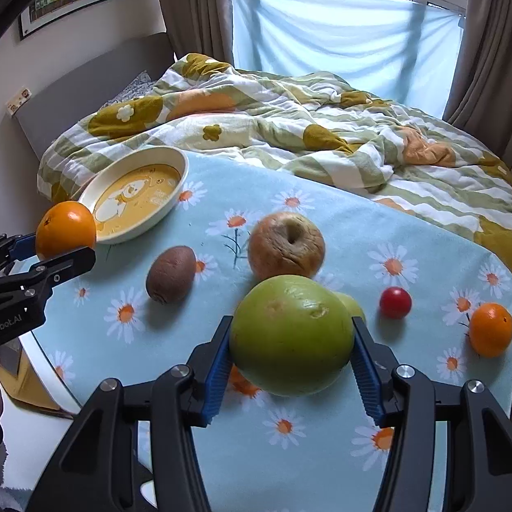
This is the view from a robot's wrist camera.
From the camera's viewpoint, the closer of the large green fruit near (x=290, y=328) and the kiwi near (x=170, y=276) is the large green fruit.
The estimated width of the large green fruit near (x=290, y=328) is 4.9cm.
